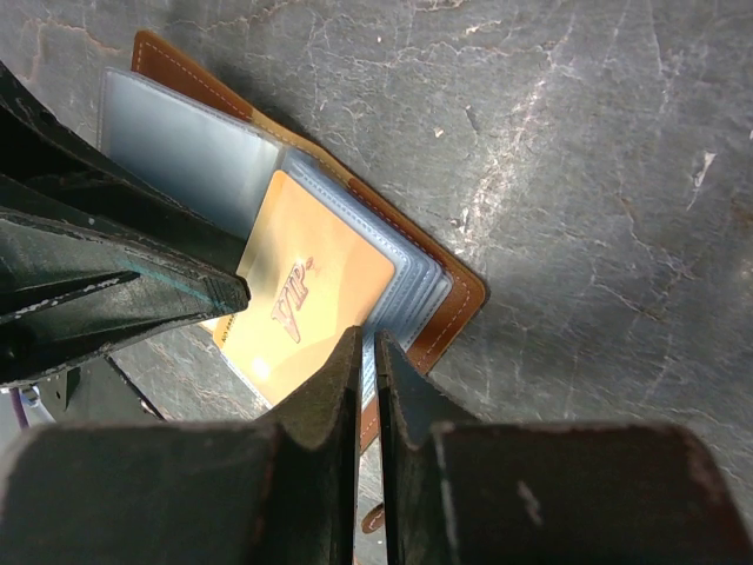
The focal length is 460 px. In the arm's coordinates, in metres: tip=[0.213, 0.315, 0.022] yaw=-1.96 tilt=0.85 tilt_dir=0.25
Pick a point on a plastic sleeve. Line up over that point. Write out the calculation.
Plastic sleeve: pixel (413, 283)
Going straight down, the gripper lands at: (390, 326)
Gap right in the picture ≈ 0.015 m
Gap up in the picture ≈ 0.019 m
Picture right, in the arm's axes = (cos(yaw), sin(yaw)) = (cos(-1.96), sin(-1.96)) = (-0.379, -0.925)
Picture up, in the arm's axes = (-sin(yaw), cos(yaw)) = (0.925, -0.379)
Move = gap right * picture right + gap up * picture up = 0.015 * (-0.379, -0.925) + 0.019 * (0.925, -0.379) = (0.012, -0.021) m
Target = tip + move = (0.213, 0.315) + (0.012, -0.021) = (0.225, 0.294) m
Length of the move = sqrt(0.012^2 + (-0.021)^2) = 0.024 m
Already lined up (within 0.02 m)? 0.024 >= 0.02, so no
